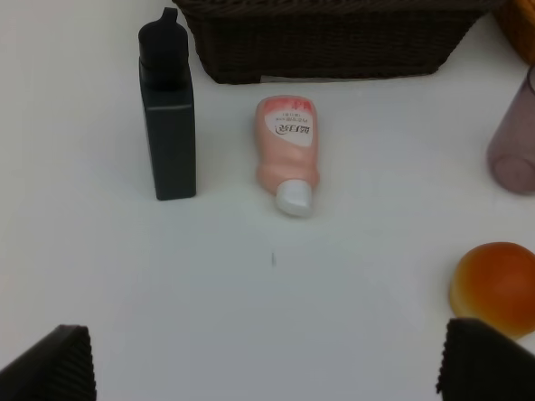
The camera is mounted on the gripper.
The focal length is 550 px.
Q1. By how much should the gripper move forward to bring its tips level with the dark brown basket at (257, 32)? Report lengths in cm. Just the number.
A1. 39.3

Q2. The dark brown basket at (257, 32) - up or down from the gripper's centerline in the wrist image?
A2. up

